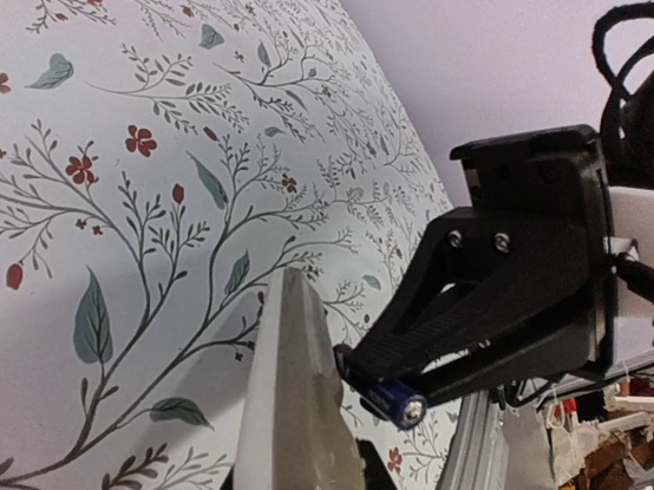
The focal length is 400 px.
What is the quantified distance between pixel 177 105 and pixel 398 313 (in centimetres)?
14.9

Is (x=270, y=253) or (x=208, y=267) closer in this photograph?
(x=208, y=267)

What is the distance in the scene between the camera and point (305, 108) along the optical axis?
312 mm

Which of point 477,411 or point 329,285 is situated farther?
point 477,411

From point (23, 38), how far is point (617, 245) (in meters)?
0.248

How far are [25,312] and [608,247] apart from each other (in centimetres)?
19.1

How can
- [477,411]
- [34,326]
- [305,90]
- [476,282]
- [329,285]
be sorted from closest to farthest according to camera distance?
[34,326] → [476,282] → [329,285] → [305,90] → [477,411]

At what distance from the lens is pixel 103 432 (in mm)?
101

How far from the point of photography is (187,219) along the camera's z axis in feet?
0.546

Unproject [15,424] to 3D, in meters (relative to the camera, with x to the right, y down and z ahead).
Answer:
(-0.085, 0.049, 0.080)

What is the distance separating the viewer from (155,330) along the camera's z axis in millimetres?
133

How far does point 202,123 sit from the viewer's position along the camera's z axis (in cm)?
19.8

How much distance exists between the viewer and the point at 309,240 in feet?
0.792

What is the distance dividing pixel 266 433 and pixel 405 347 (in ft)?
0.180

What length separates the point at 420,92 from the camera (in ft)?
2.167

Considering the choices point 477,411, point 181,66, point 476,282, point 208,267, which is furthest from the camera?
point 477,411

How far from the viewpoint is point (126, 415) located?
111mm

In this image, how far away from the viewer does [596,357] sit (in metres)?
0.136

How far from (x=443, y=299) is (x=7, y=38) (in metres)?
0.202

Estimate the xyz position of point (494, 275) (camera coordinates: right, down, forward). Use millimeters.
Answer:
(49, 9, 111)

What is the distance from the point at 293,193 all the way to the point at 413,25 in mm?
552

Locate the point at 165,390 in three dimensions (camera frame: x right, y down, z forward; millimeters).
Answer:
(-56, 51, 127)

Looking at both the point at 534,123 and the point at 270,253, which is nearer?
the point at 270,253
